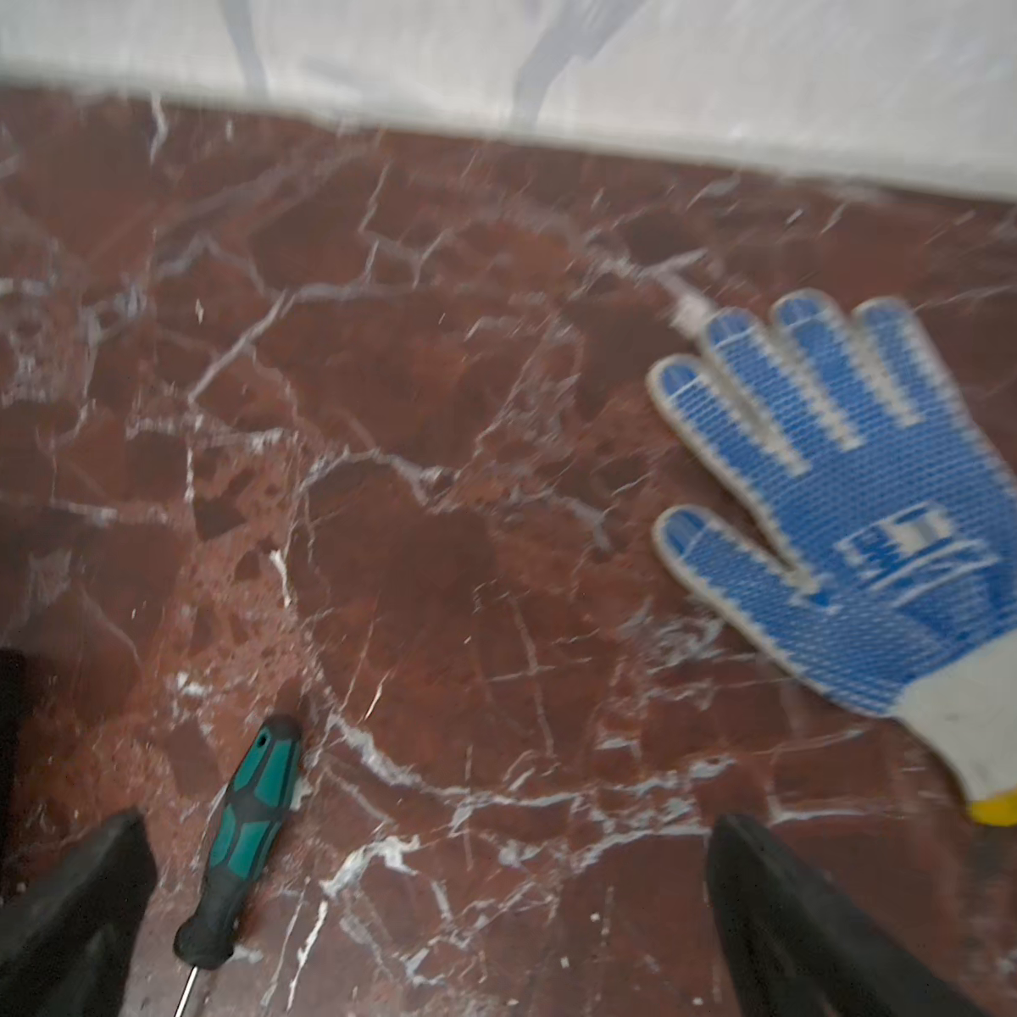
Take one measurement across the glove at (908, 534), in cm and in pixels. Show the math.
Actual size ≈ 13.2 cm
Opposite edges: (748, 638), (1008, 470)
Apparent size = √((1008 − 748)² + (638 − 470)²) = 310 px
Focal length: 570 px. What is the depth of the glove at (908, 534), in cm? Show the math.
Depth = focal length × actual size ÷ apparent size = 570 × 13.2 ÷ 310 = 24.3 cm
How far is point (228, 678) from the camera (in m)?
0.265
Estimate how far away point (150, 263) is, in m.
0.358
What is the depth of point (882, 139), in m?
0.321
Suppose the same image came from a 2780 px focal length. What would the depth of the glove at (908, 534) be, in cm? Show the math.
Depth = focal length × actual size ÷ apparent size = 2780 × 13.2 ÷ 310 = 118.4 cm
